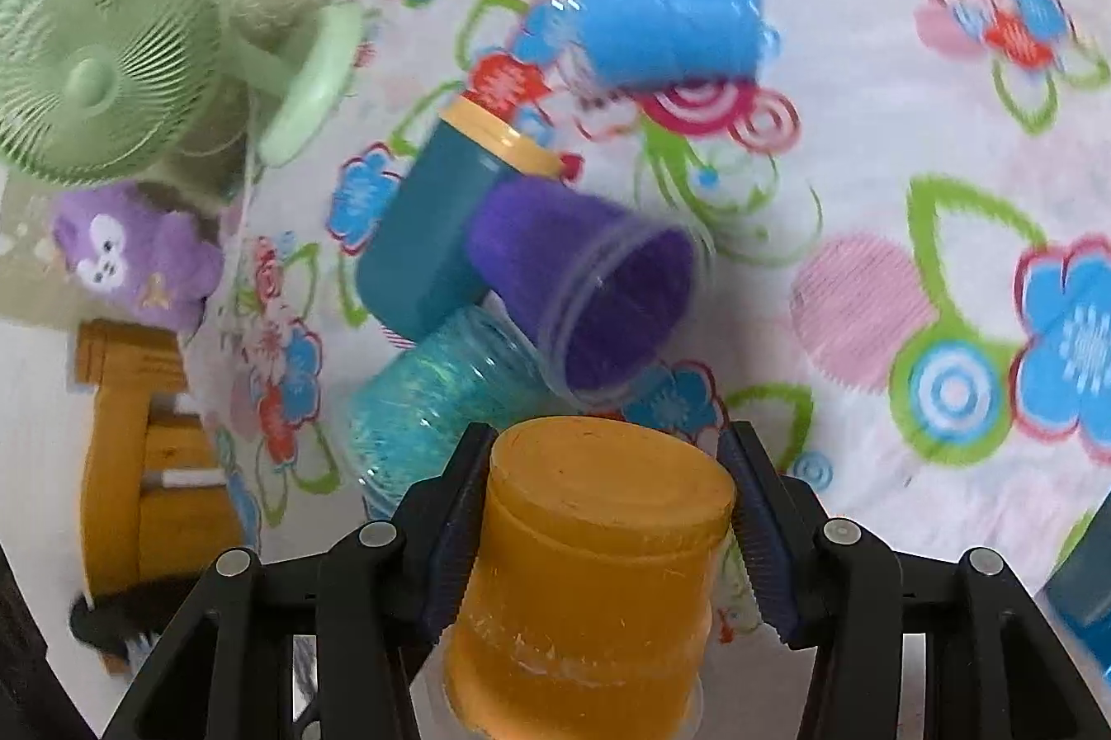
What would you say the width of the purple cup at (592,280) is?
~5.9 cm
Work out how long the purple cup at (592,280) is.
~8.9 cm
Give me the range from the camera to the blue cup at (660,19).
~17.7 cm
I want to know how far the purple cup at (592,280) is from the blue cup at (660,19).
~11.3 cm
